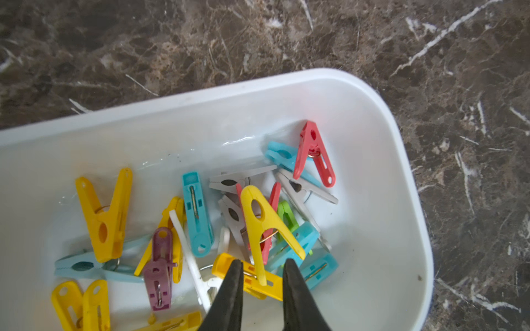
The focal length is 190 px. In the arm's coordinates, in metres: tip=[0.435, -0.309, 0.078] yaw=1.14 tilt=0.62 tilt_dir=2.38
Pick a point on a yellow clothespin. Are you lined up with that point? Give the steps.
Yellow clothespin: pixel (268, 226)
Where the gripper would land, going straight down: (253, 253)
Offset right in the image ≈ 0.009 m
Offset up in the image ≈ 0.016 m
Image right, in the arm's axes = (cos(yaw), sin(yaw)) = (cos(1.14), sin(1.14)) = (0.418, 0.909)
Image up, in the arm's axes = (-sin(yaw), cos(yaw)) = (-0.909, 0.418)
Move = offset right × image right + offset up × image up = 0.009 × (0.418, 0.909) + 0.016 × (-0.909, 0.418) = (-0.011, 0.015) m
Target = tip + move = (0.435, -0.309) + (-0.011, 0.015) = (0.424, -0.294) m
Length of the move = √((-0.011)² + 0.015²) = 0.019 m
Lined up (within 0.02 m)? 0.019 < 0.02, so yes
